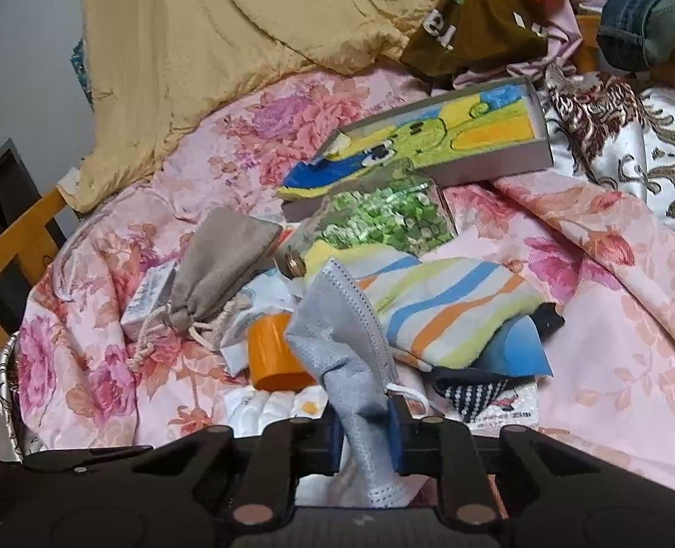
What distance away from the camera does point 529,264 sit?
0.28m

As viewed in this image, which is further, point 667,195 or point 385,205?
point 385,205

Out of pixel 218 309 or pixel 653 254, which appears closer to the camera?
pixel 653 254

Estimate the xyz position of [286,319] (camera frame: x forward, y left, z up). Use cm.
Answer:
(26.1, 3.6, -3.1)

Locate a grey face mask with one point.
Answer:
[345, 326]

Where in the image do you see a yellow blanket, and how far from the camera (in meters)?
(232,34), 0.870 meters

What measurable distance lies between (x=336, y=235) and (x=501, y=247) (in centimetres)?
15.7

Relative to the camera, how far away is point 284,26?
837mm

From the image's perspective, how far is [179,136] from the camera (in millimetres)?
862

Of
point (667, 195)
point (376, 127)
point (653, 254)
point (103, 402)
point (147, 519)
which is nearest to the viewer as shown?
point (147, 519)

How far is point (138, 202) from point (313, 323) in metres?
0.62

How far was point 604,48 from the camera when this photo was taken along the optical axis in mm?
326

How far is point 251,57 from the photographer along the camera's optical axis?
2.746 ft

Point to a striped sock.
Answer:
(452, 305)

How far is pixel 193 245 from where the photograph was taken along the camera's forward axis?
37.9cm

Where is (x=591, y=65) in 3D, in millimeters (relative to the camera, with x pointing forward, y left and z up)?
(458, -410, 366)

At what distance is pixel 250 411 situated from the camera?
0.739ft

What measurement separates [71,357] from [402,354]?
337mm

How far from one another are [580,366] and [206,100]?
0.94 meters

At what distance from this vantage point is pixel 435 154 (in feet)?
1.62
